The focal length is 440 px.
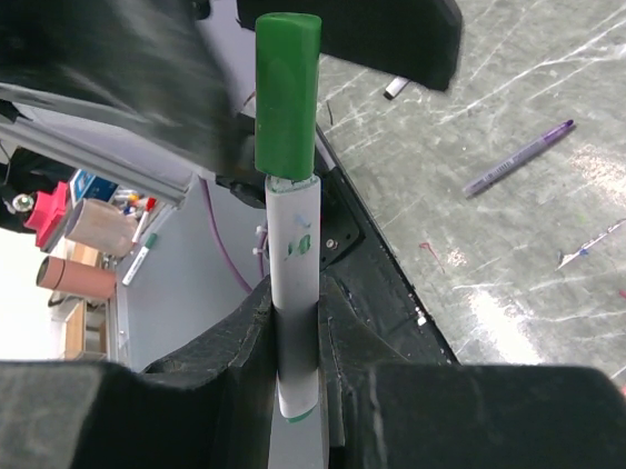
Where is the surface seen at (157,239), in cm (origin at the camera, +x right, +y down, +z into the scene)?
(-29.8, 1.0, 83.5)

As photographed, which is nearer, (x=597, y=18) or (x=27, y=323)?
(x=597, y=18)

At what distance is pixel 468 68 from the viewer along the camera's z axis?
453 mm

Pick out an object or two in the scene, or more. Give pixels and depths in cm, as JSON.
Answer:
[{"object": "capped pen", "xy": [292, 300], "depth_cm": 11.0}]

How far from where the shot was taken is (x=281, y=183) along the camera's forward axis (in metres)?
0.092

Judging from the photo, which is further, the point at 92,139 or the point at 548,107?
the point at 92,139

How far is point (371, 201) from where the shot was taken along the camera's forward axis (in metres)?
0.489

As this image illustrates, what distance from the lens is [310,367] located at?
0.121m

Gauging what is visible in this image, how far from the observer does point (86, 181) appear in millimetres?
1043

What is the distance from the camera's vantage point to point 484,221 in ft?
1.275

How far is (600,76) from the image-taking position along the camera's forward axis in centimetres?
35.7

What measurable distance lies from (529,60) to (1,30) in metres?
0.432

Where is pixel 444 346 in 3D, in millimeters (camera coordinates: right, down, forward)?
(114, 97, 378)

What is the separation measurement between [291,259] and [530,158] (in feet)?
1.126

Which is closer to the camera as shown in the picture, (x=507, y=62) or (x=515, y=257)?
(x=515, y=257)

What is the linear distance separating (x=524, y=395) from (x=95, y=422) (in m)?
0.032

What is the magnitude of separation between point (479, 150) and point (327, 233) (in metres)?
0.188

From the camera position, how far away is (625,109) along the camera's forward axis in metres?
0.336
